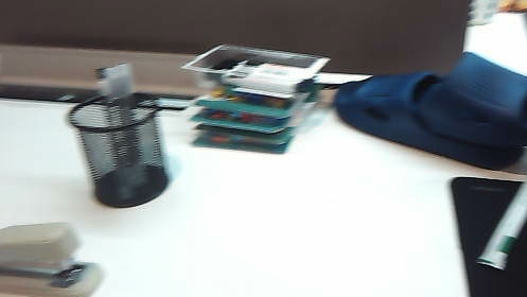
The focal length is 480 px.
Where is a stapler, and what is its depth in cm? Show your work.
Pixel: (29, 257)
Opposite edges: (42, 296), (44, 224)
Apparent size = sqrt((44 - 42)^2 + (296 - 224)^2) = 72 px
True size: about 6.4 cm
Distance = focal length * true size / apparent size = 480 * 6.4 / 72 = 42.7 cm
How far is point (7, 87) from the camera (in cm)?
79.6
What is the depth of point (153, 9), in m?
0.78
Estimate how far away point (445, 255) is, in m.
0.46
